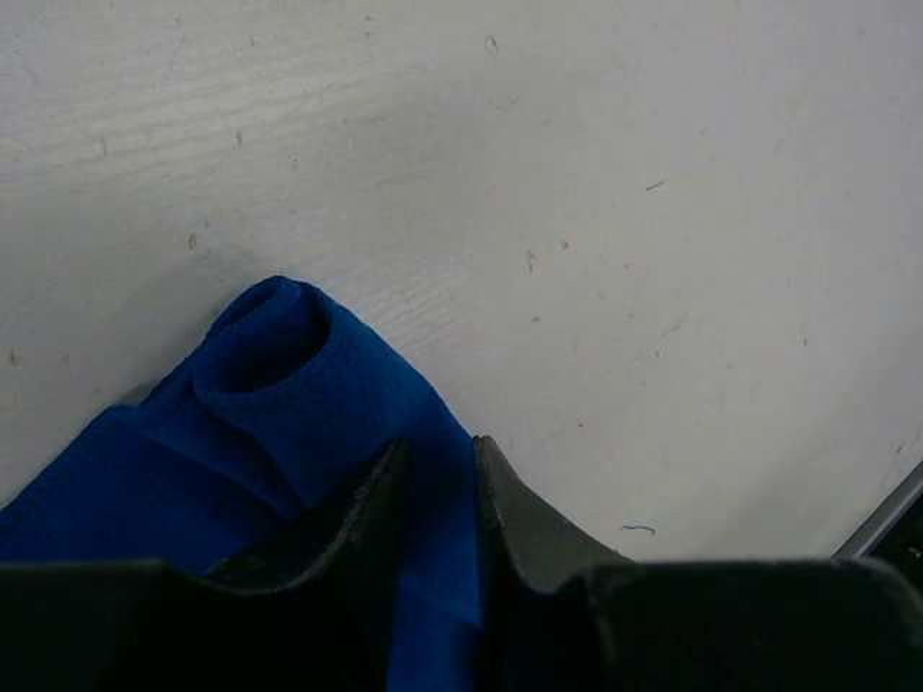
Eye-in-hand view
How far are the fingers' ends from the blue towel at (290,392)? Answer: 1.7 inches
